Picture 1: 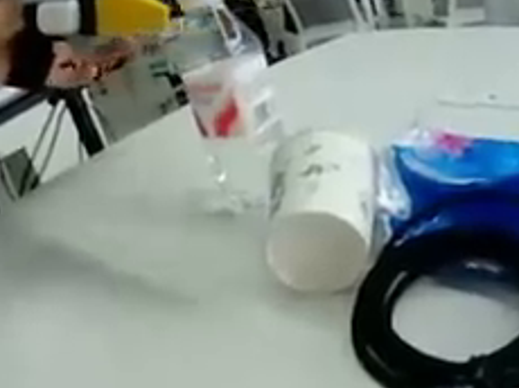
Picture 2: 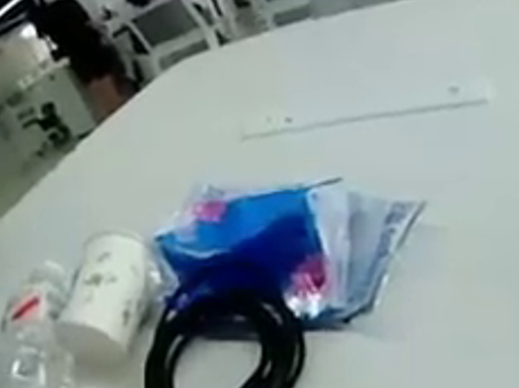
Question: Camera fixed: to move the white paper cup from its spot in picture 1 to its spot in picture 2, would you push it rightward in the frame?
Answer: no

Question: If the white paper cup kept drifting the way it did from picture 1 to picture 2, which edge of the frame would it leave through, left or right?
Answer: left

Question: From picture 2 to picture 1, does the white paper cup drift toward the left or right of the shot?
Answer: right

